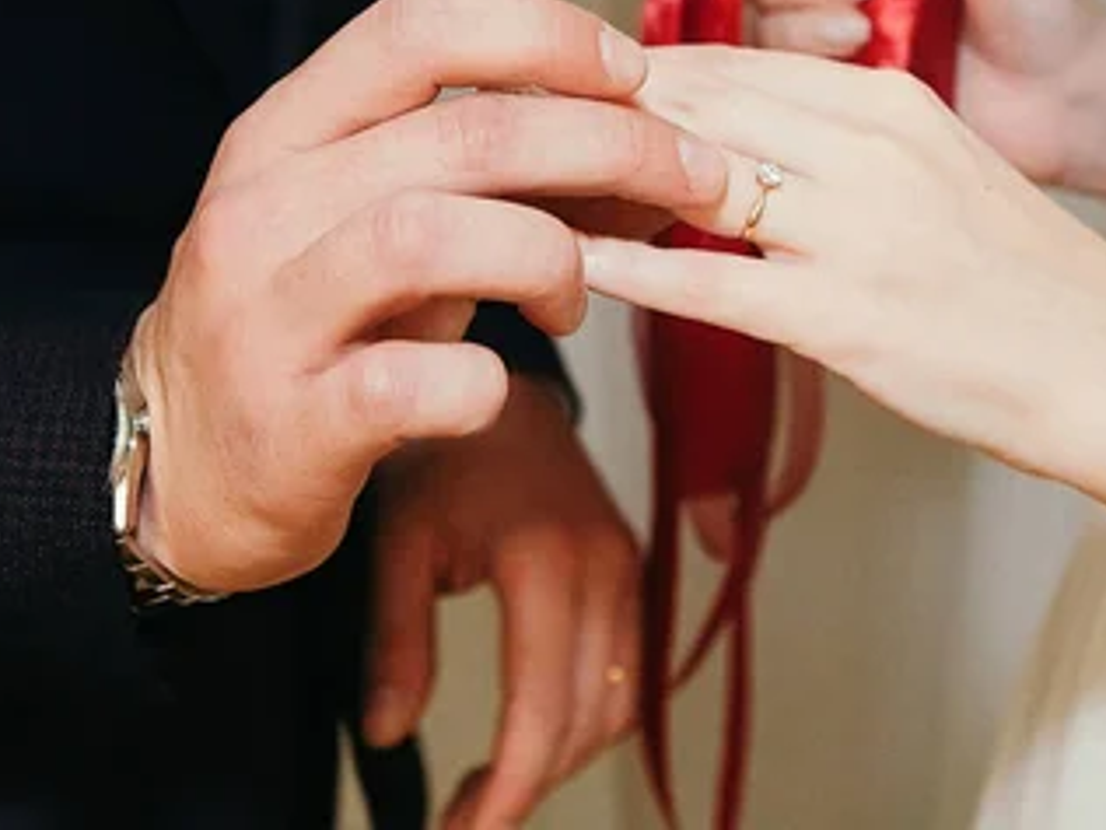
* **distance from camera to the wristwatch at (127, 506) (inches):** 25.2
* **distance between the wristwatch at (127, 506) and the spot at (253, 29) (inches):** 5.9
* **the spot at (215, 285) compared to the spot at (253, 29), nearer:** spot at (215, 285)
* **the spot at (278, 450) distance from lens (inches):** 23.5
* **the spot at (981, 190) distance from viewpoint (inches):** 24.9
